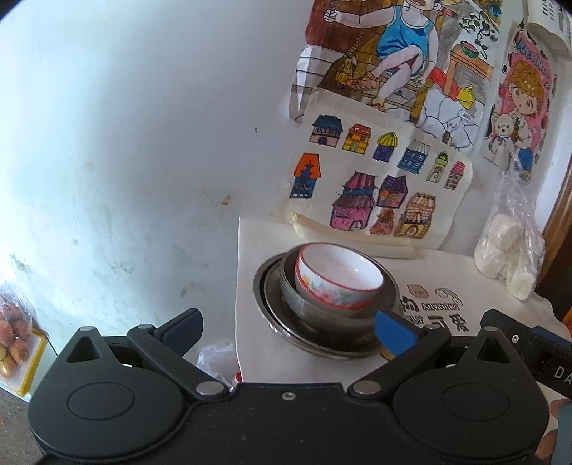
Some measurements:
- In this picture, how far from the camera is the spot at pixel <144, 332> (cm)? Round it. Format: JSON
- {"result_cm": 9}
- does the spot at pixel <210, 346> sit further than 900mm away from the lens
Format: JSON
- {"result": false}
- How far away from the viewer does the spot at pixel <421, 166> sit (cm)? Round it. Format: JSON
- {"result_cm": 43}
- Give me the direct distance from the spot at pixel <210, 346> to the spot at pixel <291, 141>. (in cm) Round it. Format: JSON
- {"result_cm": 50}
